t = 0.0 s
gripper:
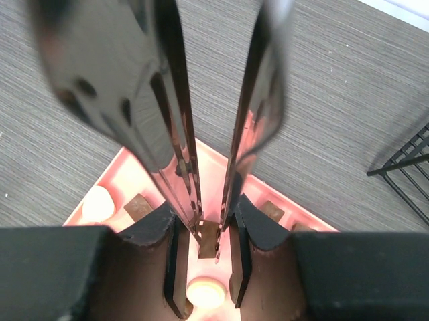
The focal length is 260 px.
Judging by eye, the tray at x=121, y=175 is 0.275 m from the camera.
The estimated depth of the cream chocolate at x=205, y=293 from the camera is 0.243 m.
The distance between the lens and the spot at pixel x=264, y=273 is 0.055 m.
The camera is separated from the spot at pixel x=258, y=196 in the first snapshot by 0.271 m.
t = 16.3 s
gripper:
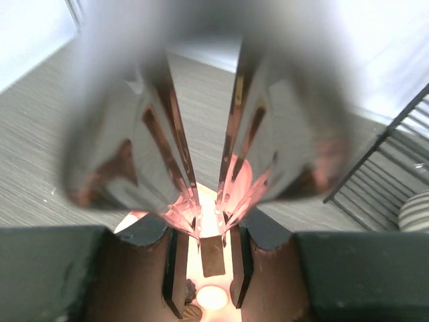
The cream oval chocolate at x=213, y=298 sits 0.308 m from the camera.
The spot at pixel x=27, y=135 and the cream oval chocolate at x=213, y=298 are 0.405 m apart.
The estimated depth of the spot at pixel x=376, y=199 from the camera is 0.388 m.
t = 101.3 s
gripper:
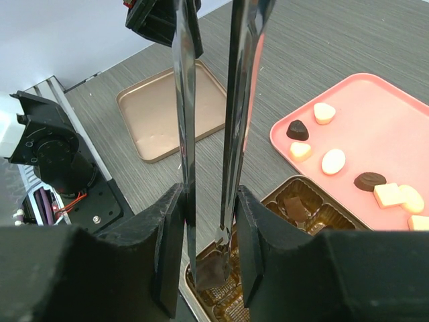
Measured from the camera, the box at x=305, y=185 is 0.311 m away.
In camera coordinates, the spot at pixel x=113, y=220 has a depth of 0.373 m.
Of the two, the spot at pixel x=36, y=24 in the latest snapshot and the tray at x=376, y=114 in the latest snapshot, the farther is the spot at pixel x=36, y=24 in the latest snapshot.
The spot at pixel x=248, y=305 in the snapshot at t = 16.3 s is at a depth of 0.078 m.
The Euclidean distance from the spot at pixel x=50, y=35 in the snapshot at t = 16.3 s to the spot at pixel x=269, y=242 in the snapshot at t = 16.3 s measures 0.742 m.
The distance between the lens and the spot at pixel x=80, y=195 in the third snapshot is 0.391 m.
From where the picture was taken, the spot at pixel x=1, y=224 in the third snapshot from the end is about 0.267 m away.
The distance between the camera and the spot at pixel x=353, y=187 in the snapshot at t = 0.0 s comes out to 0.277 m.
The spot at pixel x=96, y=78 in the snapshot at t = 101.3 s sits 0.561 m from the camera.
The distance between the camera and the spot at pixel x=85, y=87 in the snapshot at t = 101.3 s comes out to 0.549 m.
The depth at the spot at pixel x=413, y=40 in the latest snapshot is 0.479 m.
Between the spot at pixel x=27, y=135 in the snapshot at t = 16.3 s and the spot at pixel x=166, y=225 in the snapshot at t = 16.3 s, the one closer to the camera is the spot at pixel x=166, y=225 in the snapshot at t = 16.3 s.
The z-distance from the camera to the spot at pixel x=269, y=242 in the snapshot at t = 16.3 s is 0.071 m.
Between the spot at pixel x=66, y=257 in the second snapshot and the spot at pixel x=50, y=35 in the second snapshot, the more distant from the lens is the spot at pixel x=50, y=35 in the second snapshot.
